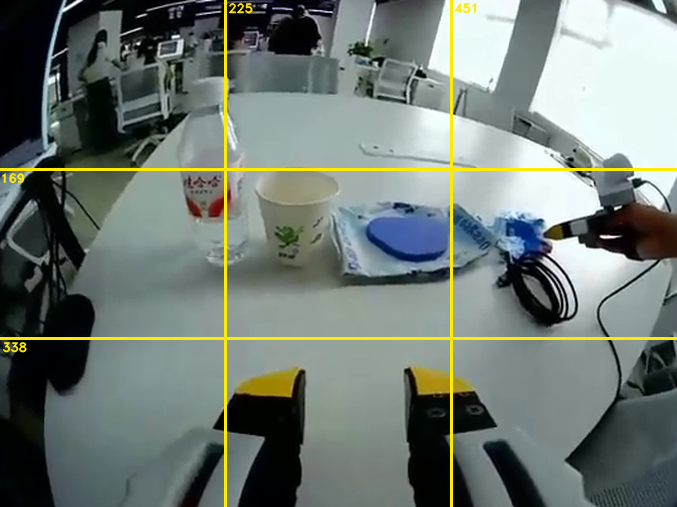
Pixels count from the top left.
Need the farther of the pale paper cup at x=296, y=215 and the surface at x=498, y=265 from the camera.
That's the surface at x=498, y=265.
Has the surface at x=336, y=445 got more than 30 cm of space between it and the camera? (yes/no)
no
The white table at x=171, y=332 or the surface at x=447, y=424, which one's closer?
The surface at x=447, y=424.
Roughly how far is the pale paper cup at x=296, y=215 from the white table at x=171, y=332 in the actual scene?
I get 15.2 cm.
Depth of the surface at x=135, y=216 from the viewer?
29.0 cm, roughly.
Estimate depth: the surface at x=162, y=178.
Roughly 36.1 cm.
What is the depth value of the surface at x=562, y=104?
162.5 cm or so.
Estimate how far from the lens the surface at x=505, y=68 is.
It's about 212.7 cm away.
